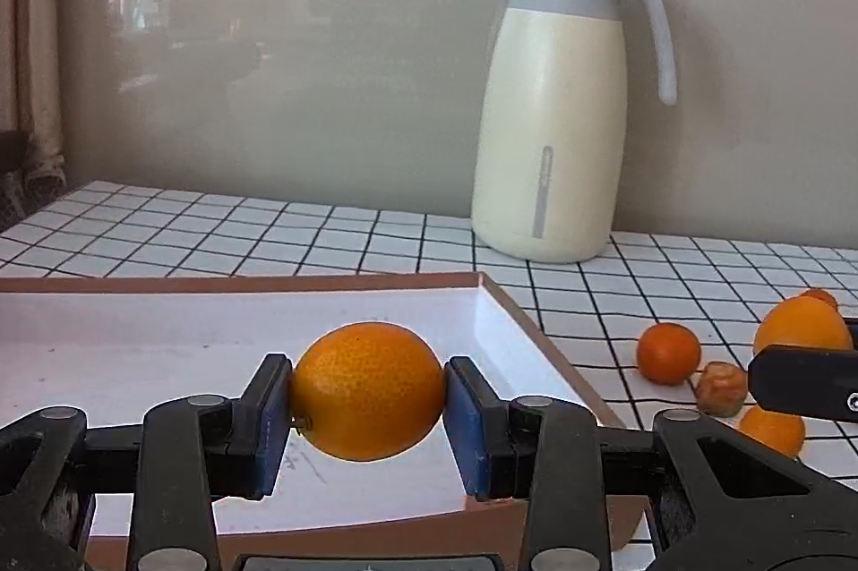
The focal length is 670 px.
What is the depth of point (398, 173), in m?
0.716
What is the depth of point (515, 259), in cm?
57.9
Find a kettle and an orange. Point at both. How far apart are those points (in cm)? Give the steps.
Kettle: pixel (556, 95), depth ≈ 53.5 cm
Orange: pixel (367, 390), depth ≈ 13.5 cm
Difference in the image plane ≈ 20.4 cm
Depth difference = 53.5 − 13.5 = 40.0 cm
Distance = √(difference in the image plane² + depth difference²) = √(20.4² + 40.0²) = 44.9 cm
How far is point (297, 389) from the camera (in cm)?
13.9
